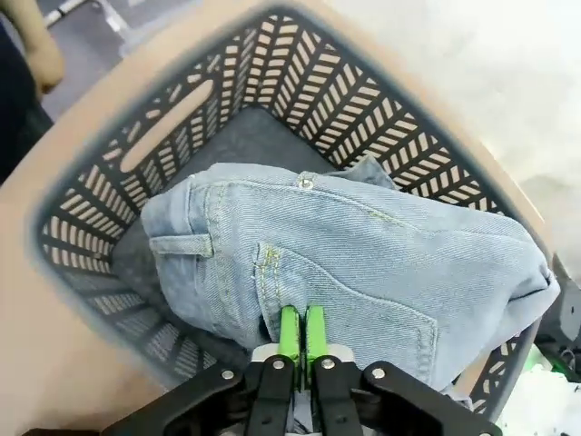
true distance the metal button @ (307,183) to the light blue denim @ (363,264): 1.7 inches
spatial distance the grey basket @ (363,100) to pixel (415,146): 2.0 inches
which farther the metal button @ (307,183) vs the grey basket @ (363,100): the grey basket
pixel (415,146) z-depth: 8.9 inches
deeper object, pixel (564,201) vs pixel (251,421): pixel (564,201)
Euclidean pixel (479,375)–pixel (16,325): 15.2 inches
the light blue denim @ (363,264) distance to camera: 5.6 inches
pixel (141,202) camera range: 9.3 inches
